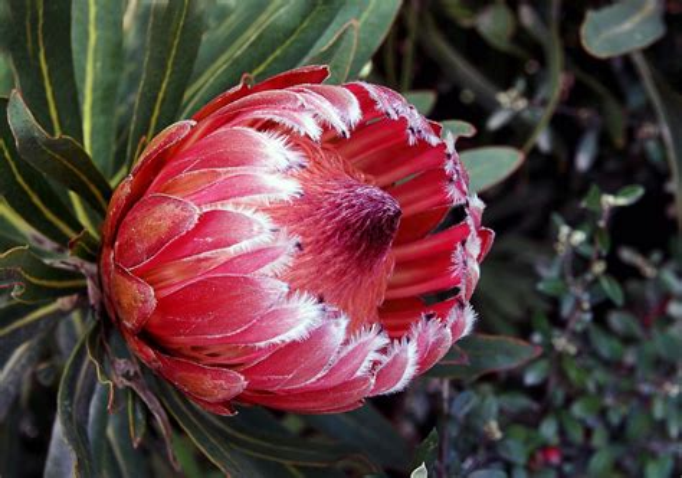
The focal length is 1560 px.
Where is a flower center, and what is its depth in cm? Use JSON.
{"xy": [341, 236], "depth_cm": 39.9}
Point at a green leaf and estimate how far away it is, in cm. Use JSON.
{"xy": [56, 156], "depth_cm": 43.0}
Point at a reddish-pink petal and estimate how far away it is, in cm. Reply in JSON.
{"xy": [232, 154], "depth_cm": 39.3}
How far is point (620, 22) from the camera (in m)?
0.572
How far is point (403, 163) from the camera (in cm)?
43.2
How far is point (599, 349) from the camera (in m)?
0.559
